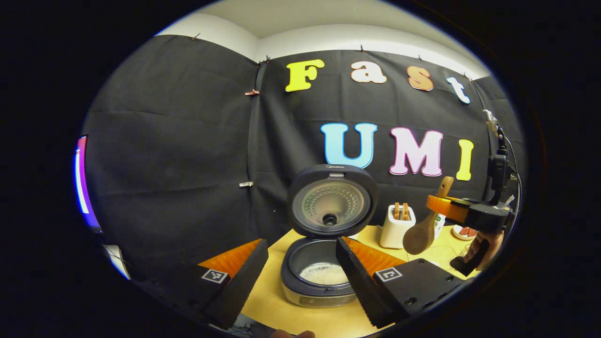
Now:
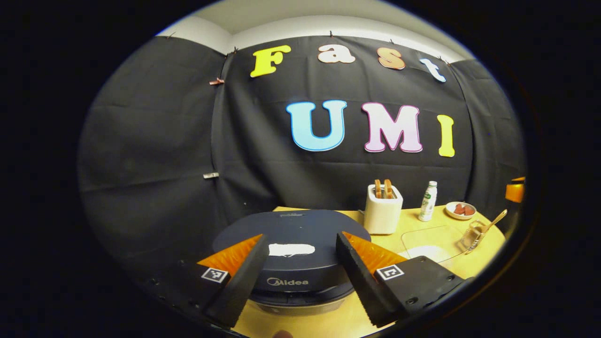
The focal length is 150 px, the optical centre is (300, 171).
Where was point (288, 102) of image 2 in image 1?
[322, 121]
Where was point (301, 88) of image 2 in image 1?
[335, 107]
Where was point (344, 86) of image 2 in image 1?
[375, 107]
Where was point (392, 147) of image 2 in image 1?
[414, 171]
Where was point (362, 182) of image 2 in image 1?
[383, 201]
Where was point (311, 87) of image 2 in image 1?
[344, 107]
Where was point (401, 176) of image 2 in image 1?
[419, 197]
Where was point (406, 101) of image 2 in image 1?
[432, 125]
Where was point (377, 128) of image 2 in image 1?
[402, 152]
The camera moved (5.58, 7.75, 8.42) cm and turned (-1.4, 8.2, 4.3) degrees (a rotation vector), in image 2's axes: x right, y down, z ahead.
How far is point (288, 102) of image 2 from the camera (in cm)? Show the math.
Same point in image 1: (322, 121)
Lens distortion: too large to triangulate
Depth by eye ≈ 76.5 cm
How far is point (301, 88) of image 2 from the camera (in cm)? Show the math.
Same point in image 1: (335, 107)
Lens distortion: too large to triangulate
Depth by eye ≈ 74.1 cm
